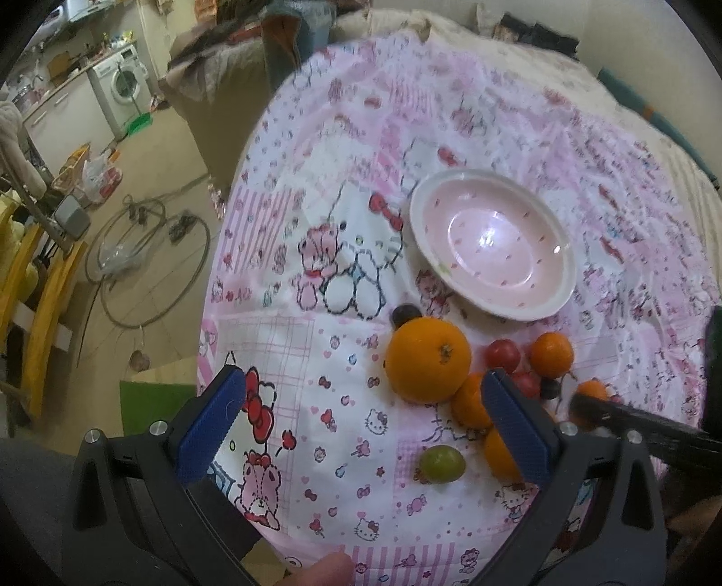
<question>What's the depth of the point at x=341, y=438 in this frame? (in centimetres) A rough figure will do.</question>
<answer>17cm</answer>
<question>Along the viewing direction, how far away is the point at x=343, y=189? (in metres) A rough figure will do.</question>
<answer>0.26m</answer>
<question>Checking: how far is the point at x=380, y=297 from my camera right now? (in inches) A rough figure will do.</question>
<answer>9in</answer>
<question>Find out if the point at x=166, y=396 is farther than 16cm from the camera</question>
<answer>Yes</answer>
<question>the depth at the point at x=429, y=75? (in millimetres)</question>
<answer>453mm</answer>
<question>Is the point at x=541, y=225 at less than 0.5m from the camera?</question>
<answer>Yes</answer>
